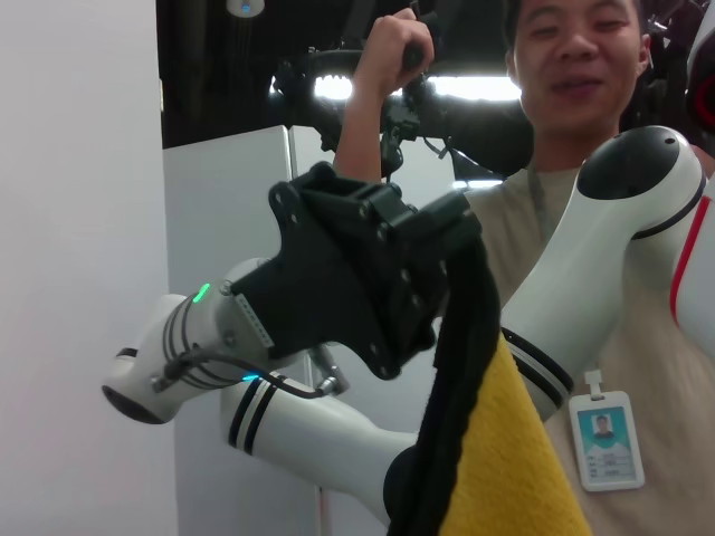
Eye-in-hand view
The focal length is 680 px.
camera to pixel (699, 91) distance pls Pixel (699, 91) sits about 30.7 centimeters away.
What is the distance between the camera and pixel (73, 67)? It's roughly 84.6 centimeters from the lens.
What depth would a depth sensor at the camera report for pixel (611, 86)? I'd say 79.0 centimeters.
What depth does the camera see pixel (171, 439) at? 75.8 centimeters, roughly.
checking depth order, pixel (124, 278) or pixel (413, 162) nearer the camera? Pixel (124, 278), by the look of it.
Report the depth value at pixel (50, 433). That's 72.4 centimeters.
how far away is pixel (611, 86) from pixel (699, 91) The distance is about 52.2 centimeters.
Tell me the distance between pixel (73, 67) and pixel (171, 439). Best guess: 46.9 centimeters.
